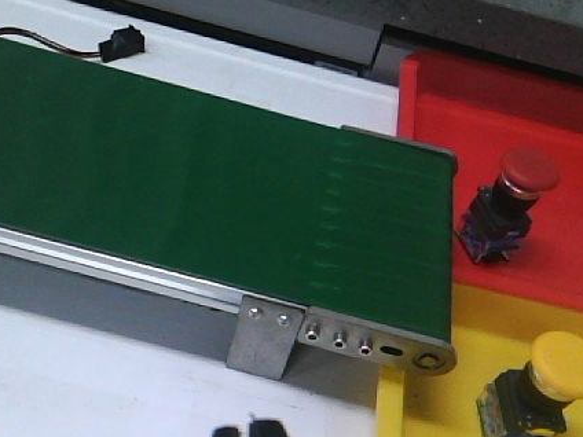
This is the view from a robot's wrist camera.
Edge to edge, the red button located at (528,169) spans 3.4 centimetres.
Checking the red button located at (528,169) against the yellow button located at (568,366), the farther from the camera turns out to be the red button.
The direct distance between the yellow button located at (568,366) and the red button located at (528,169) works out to 14.3 centimetres.
